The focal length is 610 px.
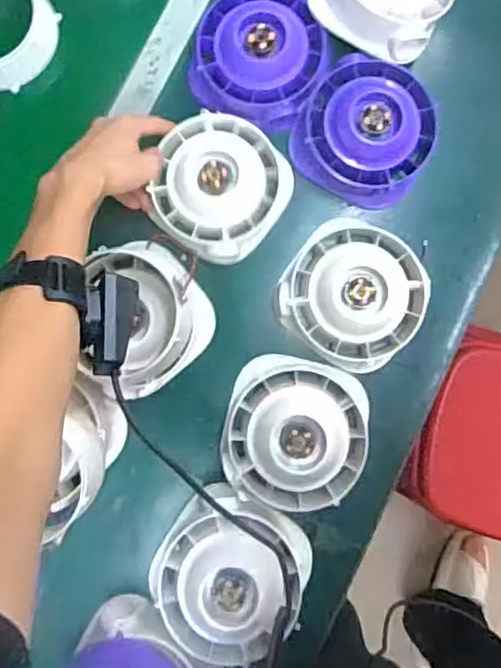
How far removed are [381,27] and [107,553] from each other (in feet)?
1.90

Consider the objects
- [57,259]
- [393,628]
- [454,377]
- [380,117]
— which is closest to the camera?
[57,259]

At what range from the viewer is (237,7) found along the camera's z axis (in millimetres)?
568

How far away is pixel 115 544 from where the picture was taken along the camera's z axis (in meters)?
0.64

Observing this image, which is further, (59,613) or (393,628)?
(393,628)

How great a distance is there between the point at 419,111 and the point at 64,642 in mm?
607

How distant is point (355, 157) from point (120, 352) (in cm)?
31.2

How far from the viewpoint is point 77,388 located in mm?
587

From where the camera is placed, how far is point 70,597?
2.047 feet

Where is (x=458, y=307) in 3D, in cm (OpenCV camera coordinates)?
(20.4, -2.8, 60.5)

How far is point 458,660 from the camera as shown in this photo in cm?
115.7

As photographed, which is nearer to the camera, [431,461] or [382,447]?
[382,447]

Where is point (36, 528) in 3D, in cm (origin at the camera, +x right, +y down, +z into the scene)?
(-10.4, 9.2, 31.3)

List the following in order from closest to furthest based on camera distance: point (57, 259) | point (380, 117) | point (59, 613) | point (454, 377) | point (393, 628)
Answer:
point (57, 259) → point (380, 117) → point (59, 613) → point (454, 377) → point (393, 628)

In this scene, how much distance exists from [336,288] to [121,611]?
0.36m

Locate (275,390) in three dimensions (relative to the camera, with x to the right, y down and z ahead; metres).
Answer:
(0.023, 0.050, 0.585)

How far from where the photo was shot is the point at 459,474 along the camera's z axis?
933mm

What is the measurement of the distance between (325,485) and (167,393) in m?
0.18

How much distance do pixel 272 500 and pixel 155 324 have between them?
19.6cm

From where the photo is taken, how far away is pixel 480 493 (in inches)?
36.71

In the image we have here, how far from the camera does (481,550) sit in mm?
1328

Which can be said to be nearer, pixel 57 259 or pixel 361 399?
pixel 57 259

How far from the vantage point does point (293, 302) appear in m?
0.59
